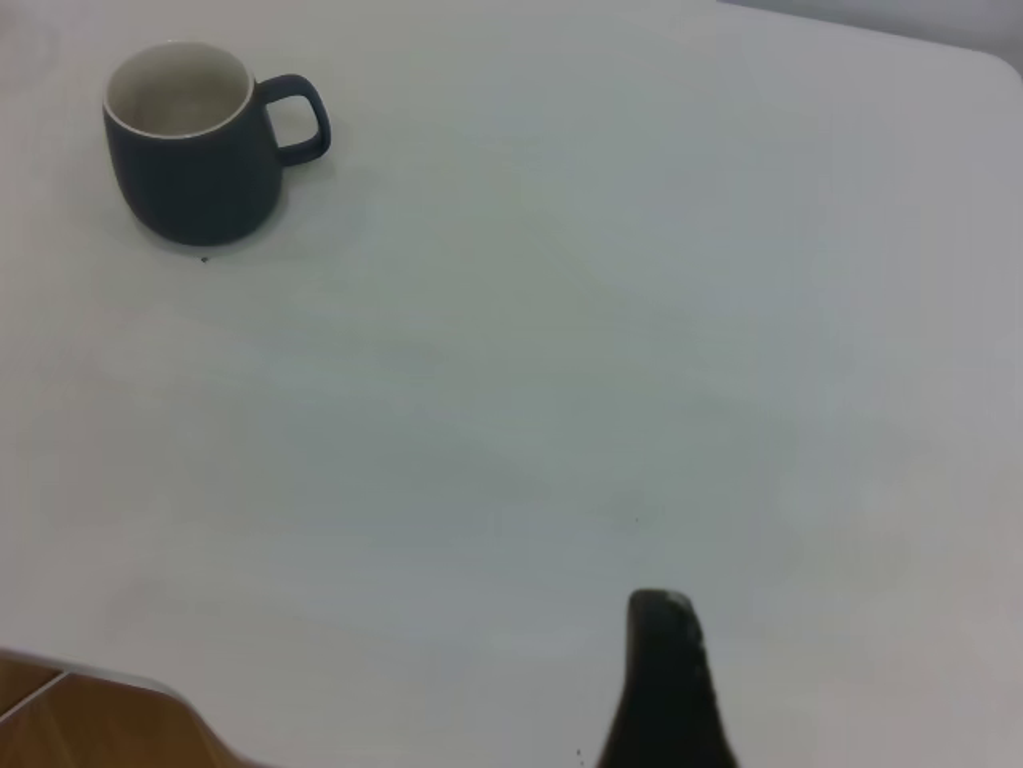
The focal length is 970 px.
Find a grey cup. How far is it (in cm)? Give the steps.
Position in the image: (192, 178)
Opposite edges: (107, 144), (330, 144)
Size in pixels = 330 − 107 = 223 px
Actual size ≈ 13.2 cm
Depth = focal length × actual size / size in pixels = 970 × 13.2 / 223 = 57.4 cm
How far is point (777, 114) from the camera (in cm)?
67.4
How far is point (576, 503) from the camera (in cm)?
51.4
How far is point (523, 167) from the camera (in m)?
0.64
